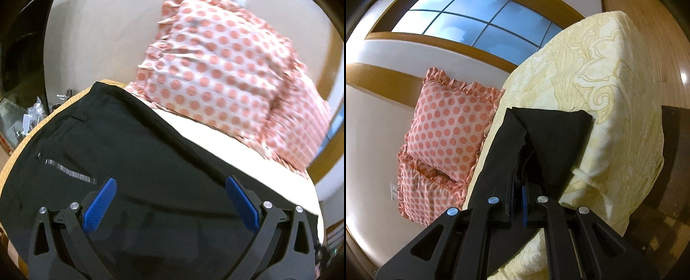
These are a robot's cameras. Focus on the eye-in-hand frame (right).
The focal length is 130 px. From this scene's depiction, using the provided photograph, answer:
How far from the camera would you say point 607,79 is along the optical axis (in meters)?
0.078

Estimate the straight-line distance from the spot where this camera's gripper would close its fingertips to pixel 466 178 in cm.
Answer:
44.8

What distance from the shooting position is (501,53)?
2.894ft

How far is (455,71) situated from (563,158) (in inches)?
26.32

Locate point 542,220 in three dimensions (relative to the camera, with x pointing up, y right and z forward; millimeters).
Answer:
(-43, 14, 63)

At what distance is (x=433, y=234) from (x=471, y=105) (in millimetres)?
457

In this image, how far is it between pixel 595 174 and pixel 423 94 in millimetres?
620

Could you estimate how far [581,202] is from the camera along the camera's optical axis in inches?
3.09

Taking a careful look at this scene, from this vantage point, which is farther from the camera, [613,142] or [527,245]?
[527,245]

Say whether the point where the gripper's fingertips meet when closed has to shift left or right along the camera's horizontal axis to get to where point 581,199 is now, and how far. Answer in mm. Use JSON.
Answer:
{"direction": "right", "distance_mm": 43}

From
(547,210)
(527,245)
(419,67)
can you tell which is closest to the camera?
(547,210)

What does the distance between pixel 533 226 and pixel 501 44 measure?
115.5 centimetres

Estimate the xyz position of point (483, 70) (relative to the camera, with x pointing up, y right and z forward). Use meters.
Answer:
(0.356, -0.176, 0.592)

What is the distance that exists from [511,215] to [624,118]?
0.098 m

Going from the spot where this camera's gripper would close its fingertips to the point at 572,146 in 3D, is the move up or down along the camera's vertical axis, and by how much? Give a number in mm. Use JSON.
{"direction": "up", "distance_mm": 32}

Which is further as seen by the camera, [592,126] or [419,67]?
[419,67]

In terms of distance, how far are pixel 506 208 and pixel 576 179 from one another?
0.051 meters

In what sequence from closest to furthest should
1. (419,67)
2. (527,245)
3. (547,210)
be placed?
(547,210)
(527,245)
(419,67)

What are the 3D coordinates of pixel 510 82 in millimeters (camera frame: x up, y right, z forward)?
(179, -23, 382)

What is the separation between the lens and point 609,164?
75 mm

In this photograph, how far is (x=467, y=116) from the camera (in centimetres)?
44.4

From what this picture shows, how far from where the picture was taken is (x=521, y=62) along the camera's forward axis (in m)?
0.948

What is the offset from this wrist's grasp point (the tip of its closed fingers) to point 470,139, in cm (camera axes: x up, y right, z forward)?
(4.1, -17.2, 32.9)

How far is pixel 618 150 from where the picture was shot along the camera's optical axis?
74 mm

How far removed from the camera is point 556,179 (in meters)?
0.096

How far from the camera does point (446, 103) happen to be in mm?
433

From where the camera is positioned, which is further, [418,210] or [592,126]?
[418,210]
